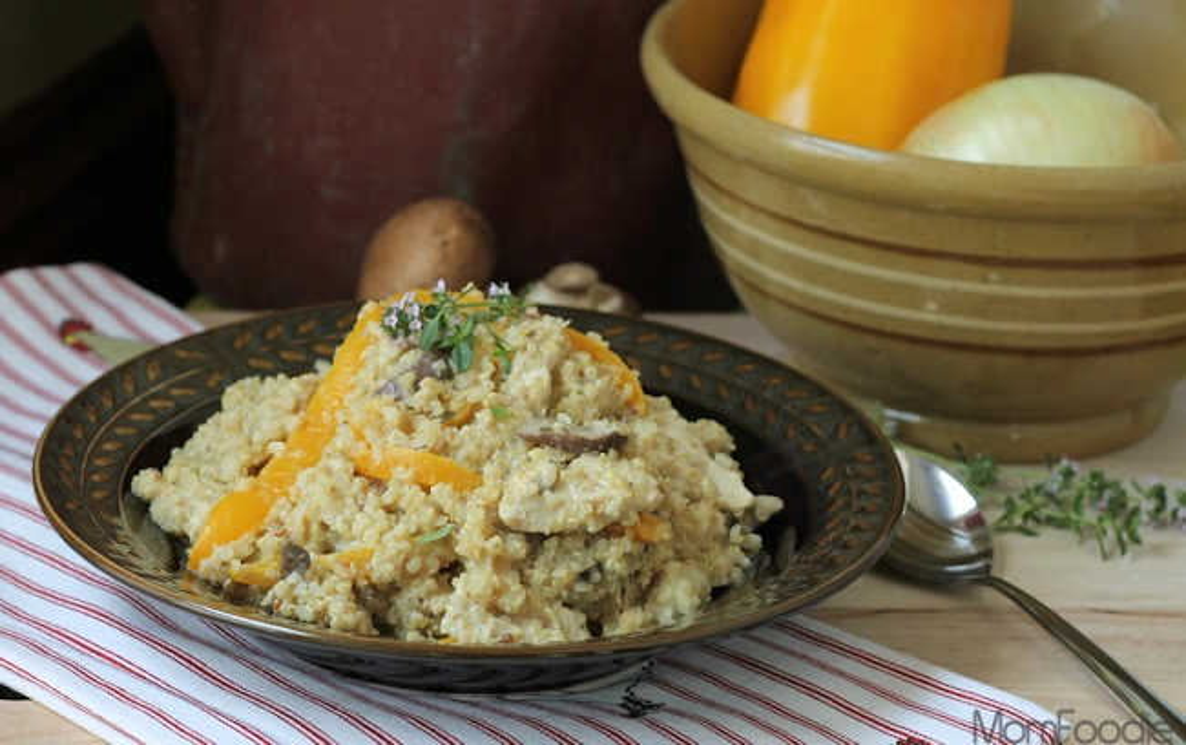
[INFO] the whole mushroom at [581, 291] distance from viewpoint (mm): 812
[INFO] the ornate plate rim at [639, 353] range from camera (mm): 702
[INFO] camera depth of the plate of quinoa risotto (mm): 570
